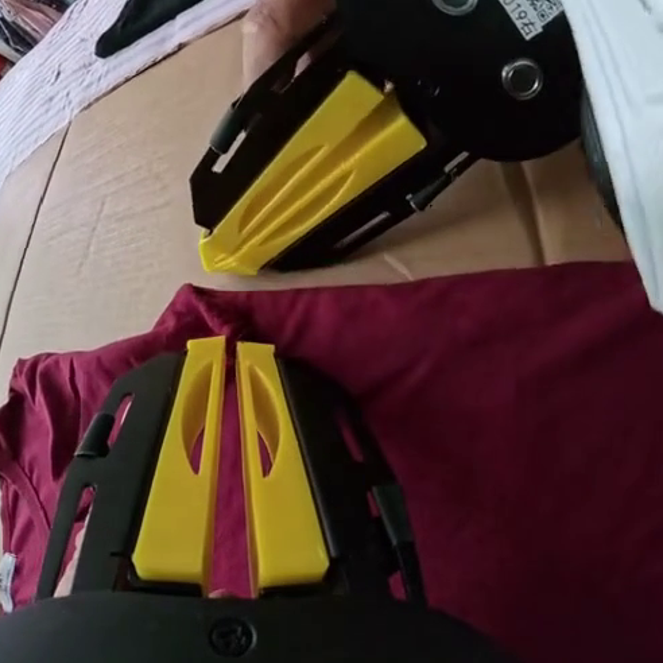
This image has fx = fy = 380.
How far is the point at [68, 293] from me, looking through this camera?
I'd estimate 53.6 centimetres.

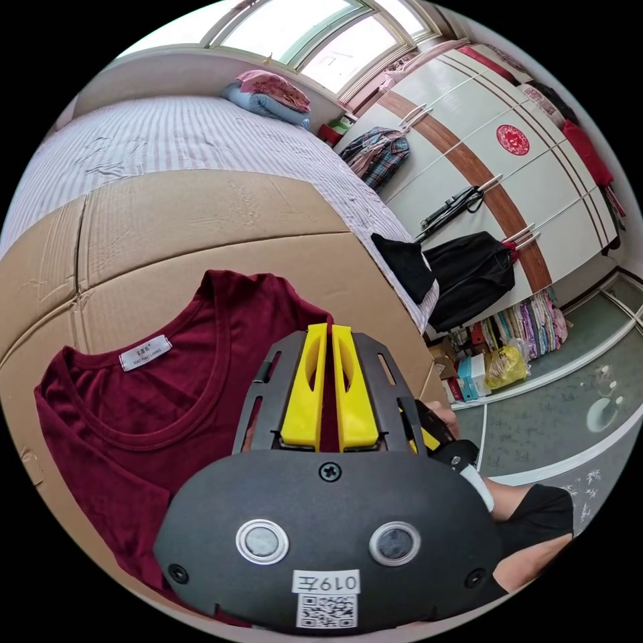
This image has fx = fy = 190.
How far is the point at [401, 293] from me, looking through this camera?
I'd estimate 115.1 centimetres.

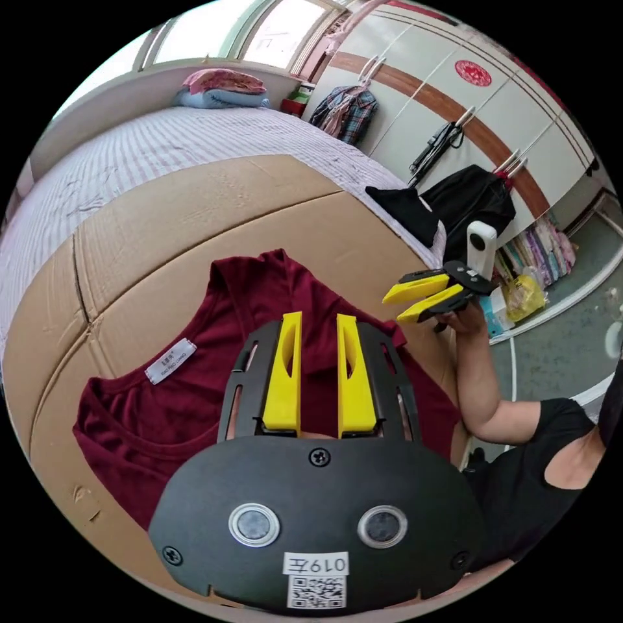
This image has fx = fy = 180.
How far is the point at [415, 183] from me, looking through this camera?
I'd estimate 243.5 centimetres.

